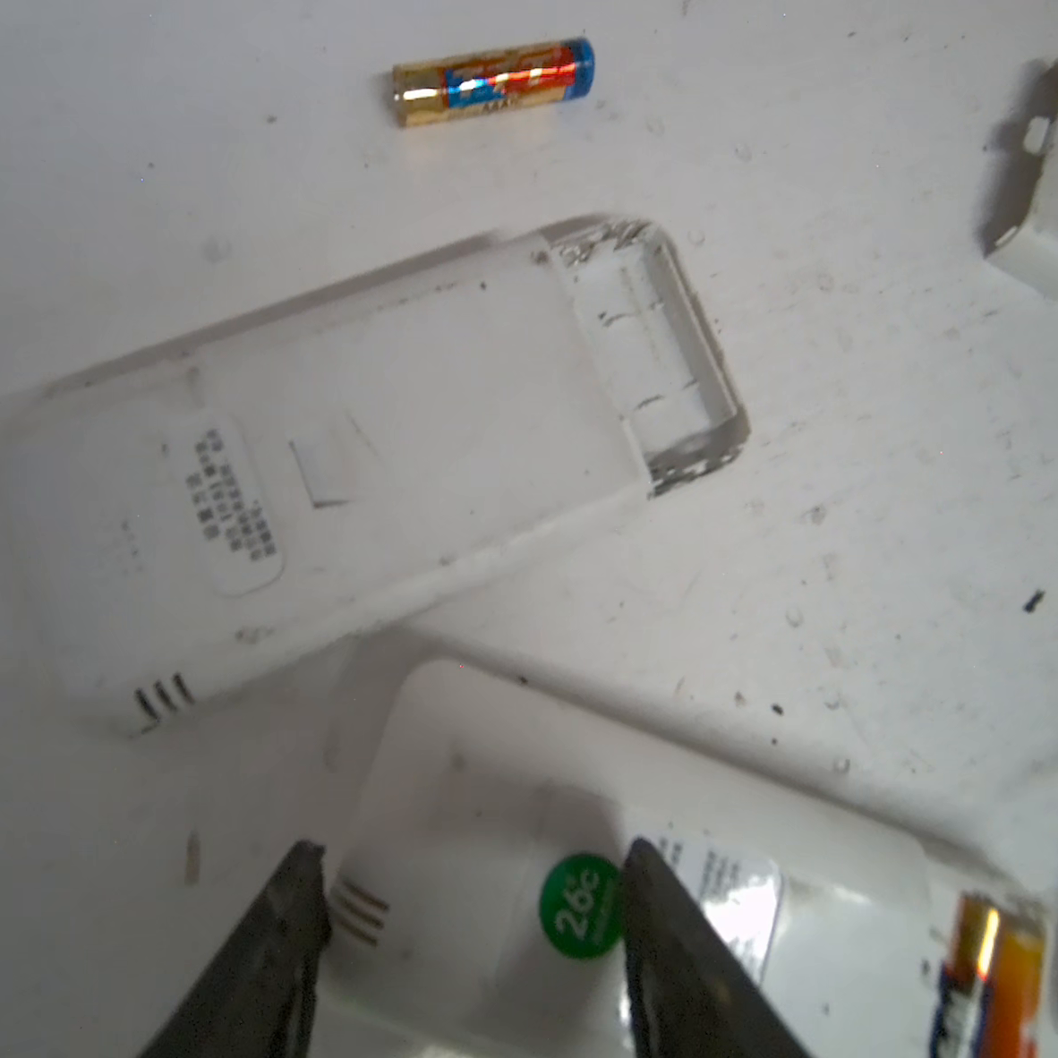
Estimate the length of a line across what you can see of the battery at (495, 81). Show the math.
Real size ≈ 4.3 cm
Endpoints: (393, 97), (594, 66)
Apparent size = √((594 - 393)² + (97 - 66)²) = 203 px
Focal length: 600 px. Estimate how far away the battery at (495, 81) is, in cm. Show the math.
Distance = focal length · real size / apparent size = 600 · 4.3 / 203 = 12.7 cm
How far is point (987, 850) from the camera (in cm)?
12.2
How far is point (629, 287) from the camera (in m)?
0.125
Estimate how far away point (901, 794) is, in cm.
12.1
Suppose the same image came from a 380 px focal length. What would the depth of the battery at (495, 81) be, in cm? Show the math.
Distance = focal length · real size / apparent size = 380 · 4.3 / 203 = 8.0 cm
